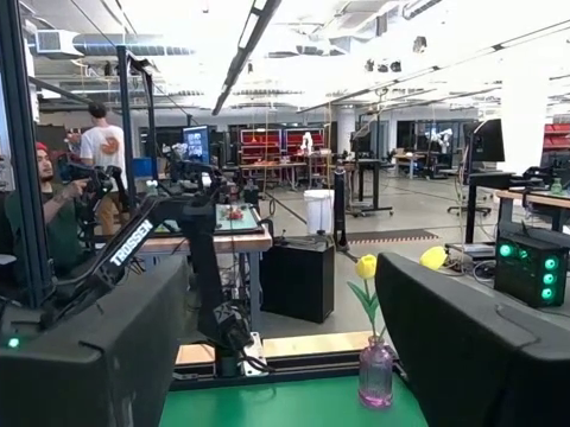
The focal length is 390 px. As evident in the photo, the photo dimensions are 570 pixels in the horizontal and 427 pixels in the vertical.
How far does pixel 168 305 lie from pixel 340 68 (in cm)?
550.3

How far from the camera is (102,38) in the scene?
4368 millimetres

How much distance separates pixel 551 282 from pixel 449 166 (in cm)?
253.4

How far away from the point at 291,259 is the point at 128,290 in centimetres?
290.0

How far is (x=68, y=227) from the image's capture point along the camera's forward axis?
207.3cm

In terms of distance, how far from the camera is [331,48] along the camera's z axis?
5.030 metres

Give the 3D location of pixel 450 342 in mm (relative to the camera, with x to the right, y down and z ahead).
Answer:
(33, 26, 81)

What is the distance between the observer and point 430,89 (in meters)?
5.169

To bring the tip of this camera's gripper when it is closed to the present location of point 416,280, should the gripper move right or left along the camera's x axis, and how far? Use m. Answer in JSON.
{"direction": "right", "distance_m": 0.031}

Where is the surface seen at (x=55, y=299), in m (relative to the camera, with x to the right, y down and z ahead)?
(-0.370, 0.139, 0.585)

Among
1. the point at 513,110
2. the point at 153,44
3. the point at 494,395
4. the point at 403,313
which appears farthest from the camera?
the point at 153,44

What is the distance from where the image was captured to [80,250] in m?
2.130

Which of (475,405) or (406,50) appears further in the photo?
(406,50)

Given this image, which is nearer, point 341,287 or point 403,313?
point 403,313

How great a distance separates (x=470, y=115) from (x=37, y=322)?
18.691ft

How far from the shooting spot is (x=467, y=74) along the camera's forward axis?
5044 mm

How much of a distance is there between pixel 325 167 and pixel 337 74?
1247mm

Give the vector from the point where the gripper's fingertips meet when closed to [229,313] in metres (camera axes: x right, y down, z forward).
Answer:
(-0.116, 0.192, 0.690)

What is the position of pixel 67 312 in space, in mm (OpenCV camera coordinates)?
(-331, 151, 554)

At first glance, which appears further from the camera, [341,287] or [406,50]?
[406,50]

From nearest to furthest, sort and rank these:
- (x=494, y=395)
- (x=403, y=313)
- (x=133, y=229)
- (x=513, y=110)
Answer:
(x=494, y=395)
(x=403, y=313)
(x=133, y=229)
(x=513, y=110)

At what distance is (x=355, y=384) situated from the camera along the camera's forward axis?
0.837 m

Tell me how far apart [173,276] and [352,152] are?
541.6 centimetres

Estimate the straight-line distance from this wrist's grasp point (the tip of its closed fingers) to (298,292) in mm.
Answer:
2906

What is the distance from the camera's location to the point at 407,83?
17.073 feet

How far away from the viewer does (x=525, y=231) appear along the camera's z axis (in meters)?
3.459

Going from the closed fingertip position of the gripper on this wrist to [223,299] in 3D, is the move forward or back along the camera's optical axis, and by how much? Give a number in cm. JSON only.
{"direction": "forward", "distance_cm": 68.0}
